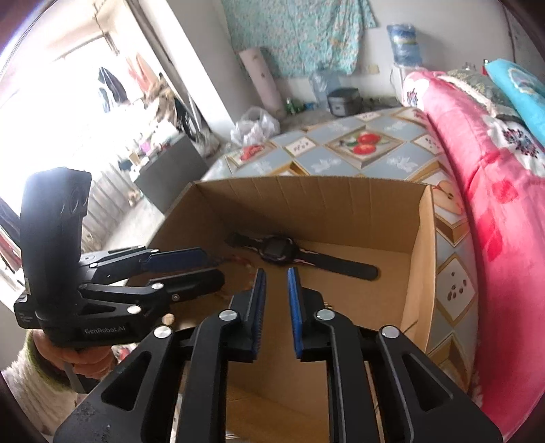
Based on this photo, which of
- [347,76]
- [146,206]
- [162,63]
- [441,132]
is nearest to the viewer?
[441,132]

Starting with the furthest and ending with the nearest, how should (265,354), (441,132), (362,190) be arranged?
(441,132) > (265,354) > (362,190)

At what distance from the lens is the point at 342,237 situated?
9.90 inches

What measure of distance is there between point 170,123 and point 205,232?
170.0 cm

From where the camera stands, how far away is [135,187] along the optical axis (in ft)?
6.96

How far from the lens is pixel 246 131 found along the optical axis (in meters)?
1.64

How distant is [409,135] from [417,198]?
1.000 ft

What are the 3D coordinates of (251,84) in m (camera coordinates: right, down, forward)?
(-0.277, -1.455, 1.822)

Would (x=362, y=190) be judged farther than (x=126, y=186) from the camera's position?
No

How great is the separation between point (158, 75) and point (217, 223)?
2.45 metres

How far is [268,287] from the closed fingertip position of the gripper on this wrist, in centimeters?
14.7

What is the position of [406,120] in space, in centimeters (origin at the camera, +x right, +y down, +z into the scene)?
(30.9, -25.1, 39.3)

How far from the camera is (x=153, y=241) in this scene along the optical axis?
240 mm

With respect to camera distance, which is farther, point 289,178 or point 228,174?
point 228,174

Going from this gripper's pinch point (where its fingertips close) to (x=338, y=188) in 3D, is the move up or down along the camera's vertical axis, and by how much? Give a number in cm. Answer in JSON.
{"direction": "up", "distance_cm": 7.1}

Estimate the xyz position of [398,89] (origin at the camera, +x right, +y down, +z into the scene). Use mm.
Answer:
(1073, -1211, 1363)

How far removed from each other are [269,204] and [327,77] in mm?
1822

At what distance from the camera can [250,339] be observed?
69mm

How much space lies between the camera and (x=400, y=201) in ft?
0.56

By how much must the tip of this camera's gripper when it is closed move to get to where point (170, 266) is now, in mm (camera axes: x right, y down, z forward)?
(-101, 3, 44)

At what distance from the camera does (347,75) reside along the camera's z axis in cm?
149.2

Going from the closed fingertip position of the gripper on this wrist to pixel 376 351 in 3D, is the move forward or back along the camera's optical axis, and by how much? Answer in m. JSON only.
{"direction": "back", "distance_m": 0.067}

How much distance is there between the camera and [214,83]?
4.674 ft

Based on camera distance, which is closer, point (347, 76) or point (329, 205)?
point (329, 205)

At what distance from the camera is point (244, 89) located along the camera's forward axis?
174.3cm

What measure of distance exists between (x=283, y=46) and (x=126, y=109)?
193.6 centimetres
